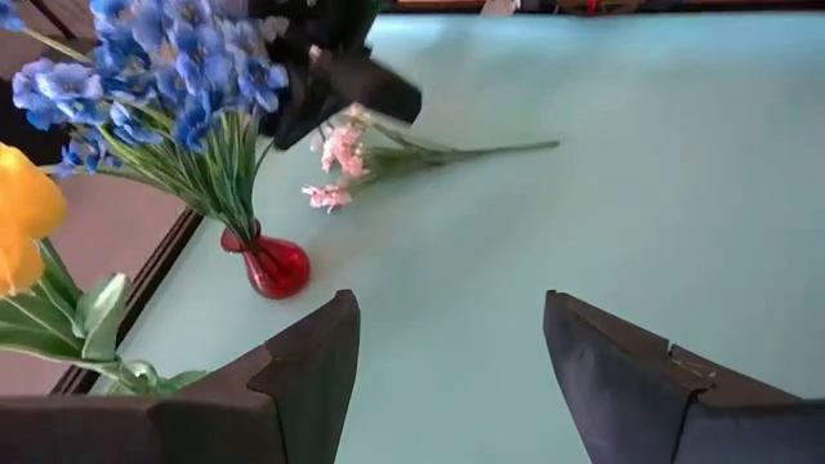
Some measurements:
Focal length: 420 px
**Question:** Camera's-eye view: which sideways move, right or left, would carry the gripper clear of the yellow bud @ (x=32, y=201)?
**Answer:** right

**Question:** Going to the red vase and then back again, does the gripper move leftward first, in the camera's view?
**Answer:** yes

**Question:** Which side of the blue flower @ (x=262, y=76), left or right from the camera's view, is nearer to the yellow bud for a hand to reach in?
**Answer:** left

**Question:** Which of the red vase or the blue flower @ (x=262, y=76) could a straight wire from the camera reach using the shorter length?
**Answer:** the blue flower

**Question:** If y coordinates were measured upward from the bottom edge of the photo, which of the red vase or the blue flower @ (x=262, y=76) would have the smaller y?
**Answer:** the red vase

**Question:** If they were exactly equal in size, which would fill less of the frame: the blue flower @ (x=262, y=76) or the red vase?
**Answer:** the red vase

